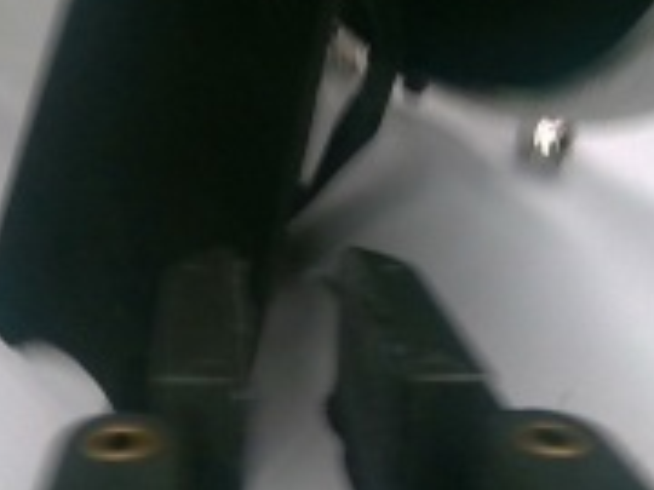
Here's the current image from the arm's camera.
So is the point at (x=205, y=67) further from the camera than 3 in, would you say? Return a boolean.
True
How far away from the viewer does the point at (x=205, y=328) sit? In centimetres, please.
It's about 7.9 cm away.
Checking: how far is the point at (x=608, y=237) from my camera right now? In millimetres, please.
Its depth is about 178 mm.
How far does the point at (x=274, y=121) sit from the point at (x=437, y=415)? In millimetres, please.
Somewhere around 40 mm.
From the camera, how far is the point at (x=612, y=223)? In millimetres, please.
Close to 180 mm.
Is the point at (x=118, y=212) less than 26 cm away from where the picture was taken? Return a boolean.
True
